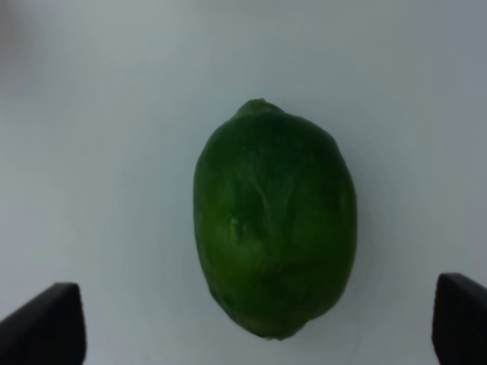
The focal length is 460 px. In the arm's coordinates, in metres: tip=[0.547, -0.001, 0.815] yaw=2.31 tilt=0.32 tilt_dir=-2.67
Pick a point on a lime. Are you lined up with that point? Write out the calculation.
Lime: at (275, 217)
Where the gripper would land: (249, 274)
Error right in the picture ~ 0.008 m
Error up in the picture ~ 0.018 m
Picture right, in the arm's axes = (cos(yaw), sin(yaw)) = (cos(2.31), sin(2.31)) = (-0.674, 0.739)
Picture up, in the arm's axes = (-sin(yaw), cos(yaw)) = (-0.739, -0.674)
Move = error right * picture right + error up * picture up = 0.008 * (-0.674, 0.739) + 0.018 * (-0.739, -0.674) = (-0.019, -0.006) m
Target = tip + move = (0.547, -0.001) + (-0.019, -0.006) = (0.528, -0.007) m
Distance to move = sqrt((-0.019)**2 + (-0.006)**2) = 0.01992 m
Lined up (within 0.02 m)? 0.01992 < 0.02, so yes
